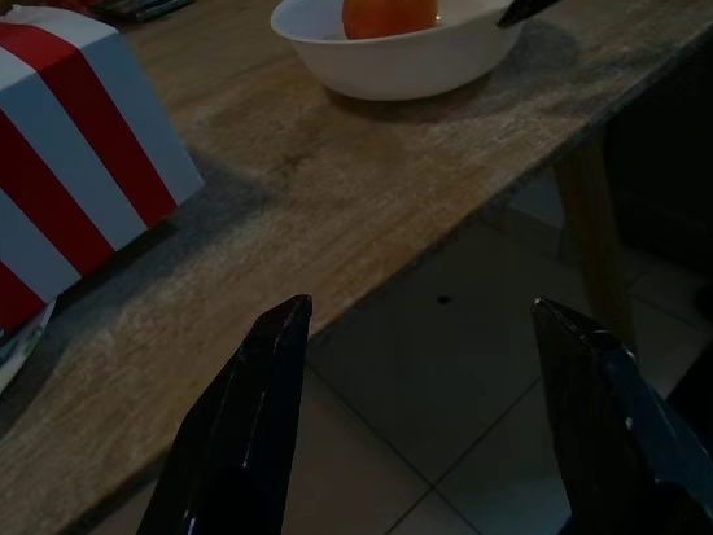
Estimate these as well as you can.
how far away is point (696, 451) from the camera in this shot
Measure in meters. Point (696, 451) appears at a camera distance of 0.066 m.
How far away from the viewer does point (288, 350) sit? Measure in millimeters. Point (288, 350) appears at a camera distance of 89 mm.
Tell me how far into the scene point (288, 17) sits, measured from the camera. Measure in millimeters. In camera coordinates, point (288, 17) has a depth of 304 mm.
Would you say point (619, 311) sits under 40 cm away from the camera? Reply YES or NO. NO
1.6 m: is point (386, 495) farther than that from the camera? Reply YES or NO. NO
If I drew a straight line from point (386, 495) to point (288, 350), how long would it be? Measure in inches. A straight line from point (386, 495) to point (288, 350) would be 34.4 in long.
